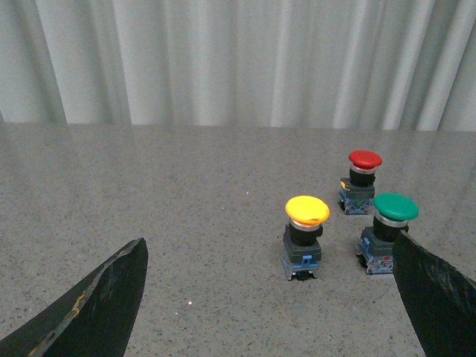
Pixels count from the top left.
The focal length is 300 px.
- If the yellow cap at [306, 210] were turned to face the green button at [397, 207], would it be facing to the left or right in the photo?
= right
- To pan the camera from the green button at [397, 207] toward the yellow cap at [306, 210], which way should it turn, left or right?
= left
